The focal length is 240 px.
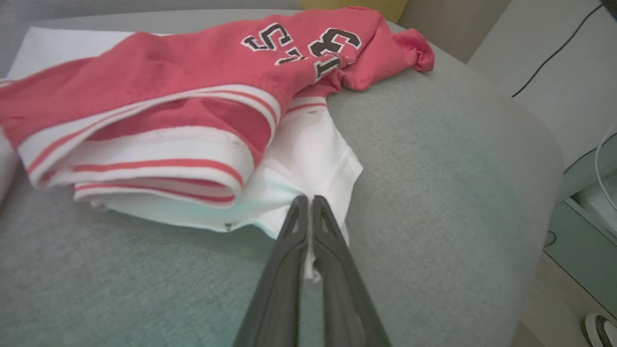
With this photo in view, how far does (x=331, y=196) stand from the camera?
0.414ft

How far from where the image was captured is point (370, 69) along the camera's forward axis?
0.241 m

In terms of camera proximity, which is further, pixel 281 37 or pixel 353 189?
pixel 281 37

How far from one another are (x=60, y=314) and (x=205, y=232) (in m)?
0.059

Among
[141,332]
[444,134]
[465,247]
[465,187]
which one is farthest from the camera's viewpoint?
[444,134]

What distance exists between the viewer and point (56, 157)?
0.086m

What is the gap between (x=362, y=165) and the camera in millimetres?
173

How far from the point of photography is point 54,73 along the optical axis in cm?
11.3

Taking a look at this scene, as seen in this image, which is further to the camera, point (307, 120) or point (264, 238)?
point (307, 120)

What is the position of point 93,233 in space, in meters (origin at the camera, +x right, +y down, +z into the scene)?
(-0.095, 0.022, 0.100)

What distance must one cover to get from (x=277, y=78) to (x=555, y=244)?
3.257 ft

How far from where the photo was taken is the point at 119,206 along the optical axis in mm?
102

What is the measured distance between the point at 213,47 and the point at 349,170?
12.8 centimetres

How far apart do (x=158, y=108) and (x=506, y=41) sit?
1.093 metres

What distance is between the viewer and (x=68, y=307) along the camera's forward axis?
0.084 meters

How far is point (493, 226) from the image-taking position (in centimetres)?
19.4

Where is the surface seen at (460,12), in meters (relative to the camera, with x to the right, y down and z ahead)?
(0.425, -0.484, 0.640)

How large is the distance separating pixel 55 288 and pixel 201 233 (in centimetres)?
5.7

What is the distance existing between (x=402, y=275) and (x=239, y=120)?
4.88 inches

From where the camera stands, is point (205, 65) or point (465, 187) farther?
point (465, 187)

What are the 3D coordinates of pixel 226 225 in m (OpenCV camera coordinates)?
(-0.039, 0.020, 0.112)

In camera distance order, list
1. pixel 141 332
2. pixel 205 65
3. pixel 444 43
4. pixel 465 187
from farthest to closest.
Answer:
pixel 444 43 → pixel 465 187 → pixel 205 65 → pixel 141 332

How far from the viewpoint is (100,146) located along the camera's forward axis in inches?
3.80
